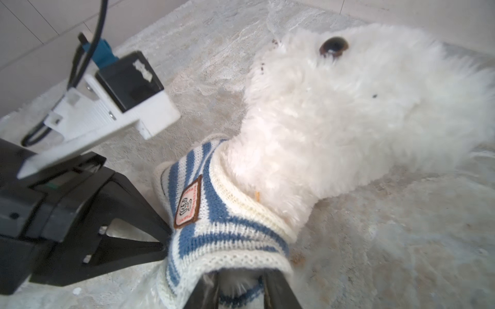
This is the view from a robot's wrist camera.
With the gripper as reference, the small brown-edged badge at column 188, row 207 sits to the left.
From the hand camera's perspective, the small brown-edged badge at column 188, row 207 is offset from the gripper centerline by 0.018 meters up.
The small brown-edged badge at column 188, row 207 lies ahead of the gripper tips, along the gripper axis, by 0.024 meters.
